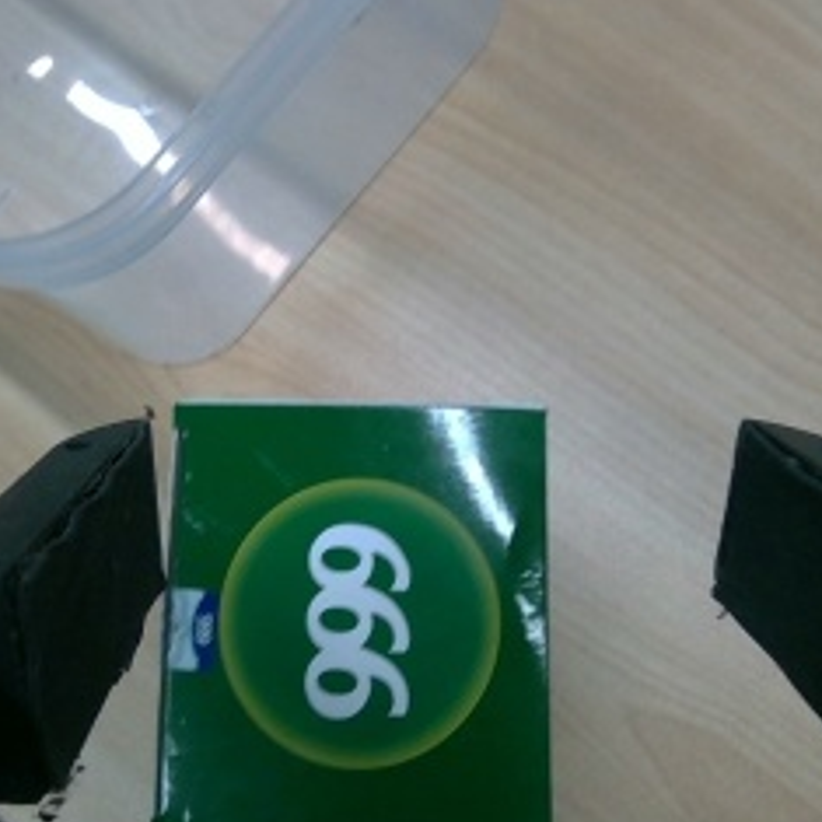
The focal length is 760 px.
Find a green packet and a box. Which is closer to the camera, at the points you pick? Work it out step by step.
Green packet: at (355, 718), depth ≈ 14.0 cm
Box: at (120, 145), depth ≈ 24.8 cm
Depths: 14.0 < 24.8
Closer: green packet
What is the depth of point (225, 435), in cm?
15.1
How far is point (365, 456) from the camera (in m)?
0.149
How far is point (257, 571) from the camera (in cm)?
14.6
